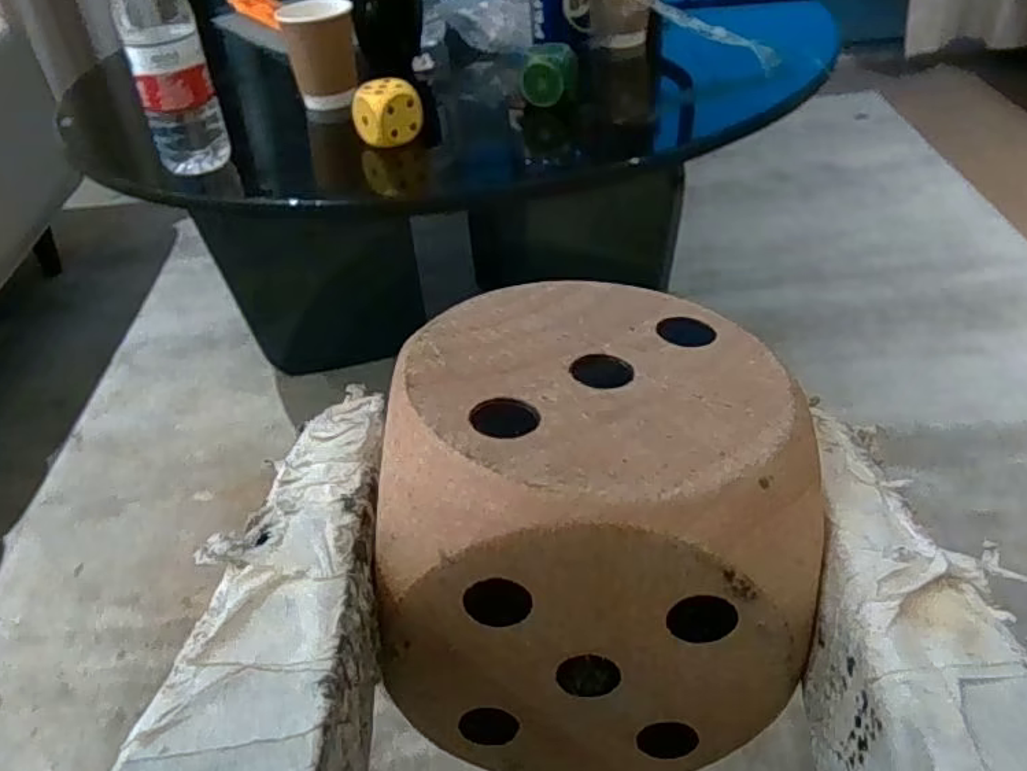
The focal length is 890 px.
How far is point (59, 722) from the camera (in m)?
0.914
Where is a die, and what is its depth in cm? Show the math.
Pixel: (388, 102)
Endpoints: (354, 118), (423, 106)
Size in pixels = √((423 - 354)² + (118 - 106)²) = 70 px
Actual size ≈ 6.7 cm
Depth = focal length × actual size / size in pixels = 890 × 6.7 / 70 = 85.2 cm
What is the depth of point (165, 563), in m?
1.073
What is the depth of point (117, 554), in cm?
109.4
